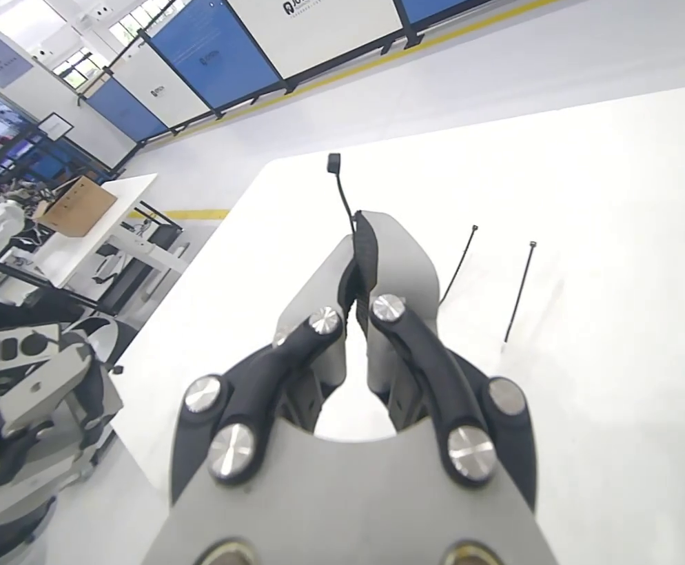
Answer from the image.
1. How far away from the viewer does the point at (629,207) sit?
It's about 0.261 metres away.
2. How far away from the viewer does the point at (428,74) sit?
It's about 1.693 metres away.
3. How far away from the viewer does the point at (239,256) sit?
It's about 0.589 metres away.
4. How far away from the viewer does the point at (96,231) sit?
It's about 1.429 metres away.
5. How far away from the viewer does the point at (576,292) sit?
It's about 0.261 metres away.
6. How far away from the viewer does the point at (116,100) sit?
It's about 4.132 metres away.
